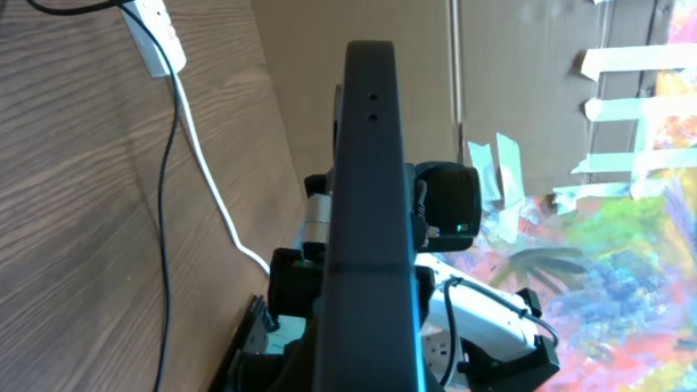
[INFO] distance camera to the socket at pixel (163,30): 468mm
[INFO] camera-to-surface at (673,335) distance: 1159mm
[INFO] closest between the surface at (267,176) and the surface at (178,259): the surface at (178,259)
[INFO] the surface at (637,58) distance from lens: 797mm
